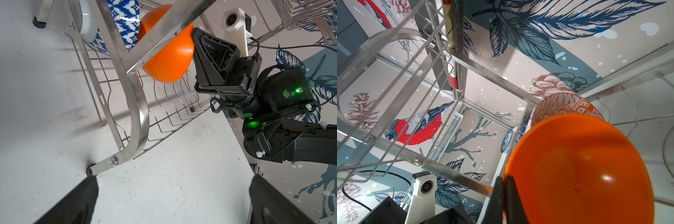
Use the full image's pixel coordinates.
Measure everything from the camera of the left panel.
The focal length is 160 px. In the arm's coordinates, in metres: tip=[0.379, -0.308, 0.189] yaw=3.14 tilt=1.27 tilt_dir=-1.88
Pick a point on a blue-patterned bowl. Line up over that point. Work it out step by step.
Blue-patterned bowl: at (119, 4)
Spot straight below the gripper: (70, 206)
Offset right in the picture ≈ -0.057 m (measured parallel to the ground, though from here the point appears right of the landing spot)
Offset up in the picture ≈ 0.171 m
Picture right, in the arm's axes = (cos(yaw), sin(yaw)) = (cos(3.14), sin(3.14)) = (-1.000, 0.002)
Picture up, in the arm's axes = (-sin(yaw), cos(yaw)) = (-0.002, -1.000)
Move = offset right × picture right + offset up × picture up = -0.057 × (-1.000, 0.002) + 0.171 × (-0.002, -1.000) = (0.057, -0.171) m
Goal = tip + move = (0.379, -0.308) + (0.057, -0.171) = (0.436, -0.479) m
Distance to move = √(0.057² + (-0.171)²) = 0.180 m
Lined up already (within 0.02 m)? 0.180 ≥ 0.02, so no
